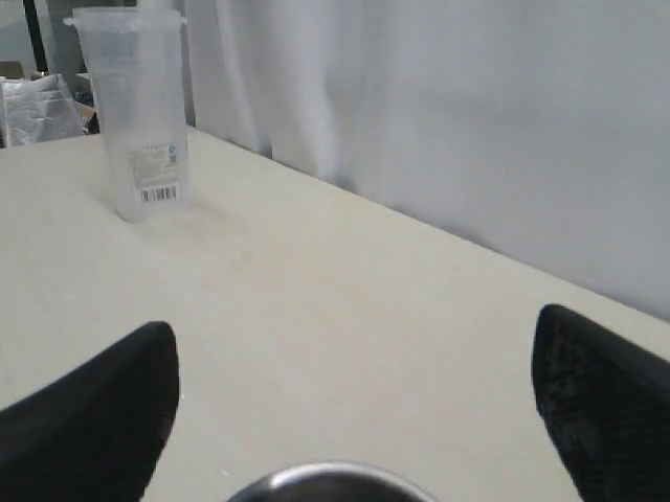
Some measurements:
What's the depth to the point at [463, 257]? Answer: 43.7 cm.
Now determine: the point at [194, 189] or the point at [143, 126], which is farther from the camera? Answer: The point at [194, 189].
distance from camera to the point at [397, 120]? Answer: 49.3 cm.
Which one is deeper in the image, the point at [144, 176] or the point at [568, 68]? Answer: The point at [144, 176].
